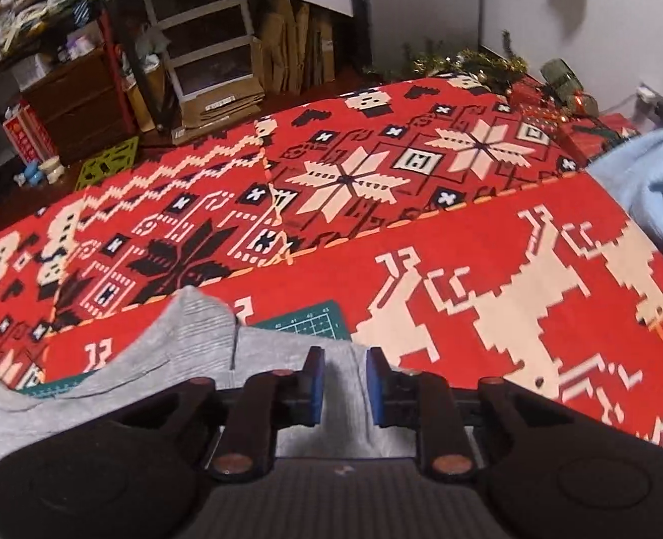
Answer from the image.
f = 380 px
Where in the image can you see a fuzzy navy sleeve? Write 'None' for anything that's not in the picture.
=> None
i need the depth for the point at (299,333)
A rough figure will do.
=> About 21 centimeters
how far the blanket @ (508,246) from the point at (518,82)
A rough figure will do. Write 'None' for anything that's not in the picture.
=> About 124 centimeters
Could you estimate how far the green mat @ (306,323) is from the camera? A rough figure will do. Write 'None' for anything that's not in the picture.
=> About 23 centimeters
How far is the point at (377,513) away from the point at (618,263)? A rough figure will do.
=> About 26 centimeters
